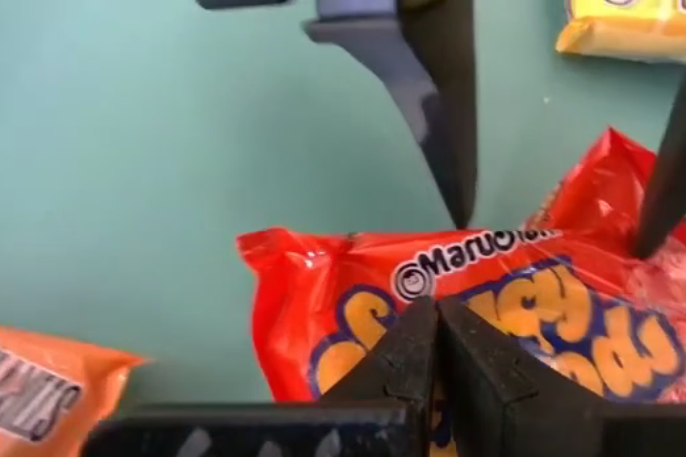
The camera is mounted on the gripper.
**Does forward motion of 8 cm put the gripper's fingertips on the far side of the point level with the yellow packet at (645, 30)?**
no

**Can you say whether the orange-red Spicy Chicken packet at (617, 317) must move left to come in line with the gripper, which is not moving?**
yes

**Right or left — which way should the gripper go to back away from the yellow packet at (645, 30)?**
left

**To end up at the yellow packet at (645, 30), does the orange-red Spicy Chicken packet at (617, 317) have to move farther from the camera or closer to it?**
farther

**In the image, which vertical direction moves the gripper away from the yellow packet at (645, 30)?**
down

